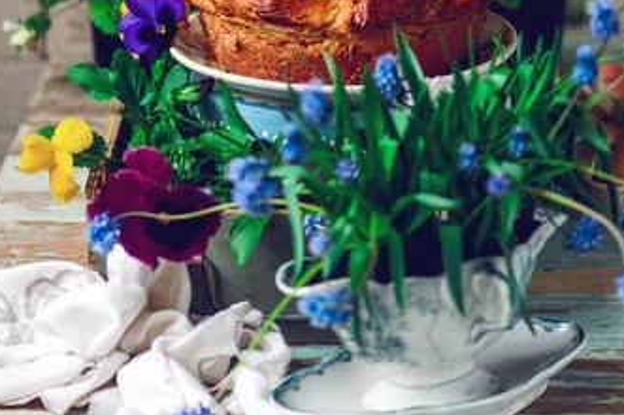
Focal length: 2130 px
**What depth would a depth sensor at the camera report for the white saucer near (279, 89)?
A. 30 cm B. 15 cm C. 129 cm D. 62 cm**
C

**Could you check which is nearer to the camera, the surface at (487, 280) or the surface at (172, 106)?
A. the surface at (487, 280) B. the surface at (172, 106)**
A

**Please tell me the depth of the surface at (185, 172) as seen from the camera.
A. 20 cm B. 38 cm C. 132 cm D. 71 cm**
C

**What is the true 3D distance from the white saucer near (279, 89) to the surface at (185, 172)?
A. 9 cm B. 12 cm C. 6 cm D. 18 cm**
A

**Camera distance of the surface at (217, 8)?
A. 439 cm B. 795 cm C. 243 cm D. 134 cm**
D

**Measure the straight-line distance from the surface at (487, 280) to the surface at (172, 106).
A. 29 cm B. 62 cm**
A

